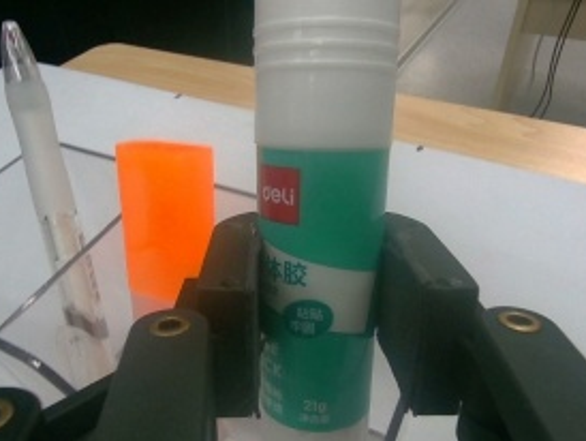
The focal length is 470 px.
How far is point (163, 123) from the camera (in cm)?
35.2
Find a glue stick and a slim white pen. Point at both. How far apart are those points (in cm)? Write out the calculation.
Glue stick: at (324, 39), depth ≈ 7.9 cm
Slim white pen: at (24, 86), depth ≈ 13.1 cm
Gap across the image ≈ 8.1 cm
Depth gap = 13.1 − 7.9 = 5.2 cm
Total distance = √(gap across the image² + depth gap²) = √(8.1² + 5.2²) = 9.6 cm
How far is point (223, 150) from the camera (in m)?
0.319
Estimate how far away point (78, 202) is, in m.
0.148
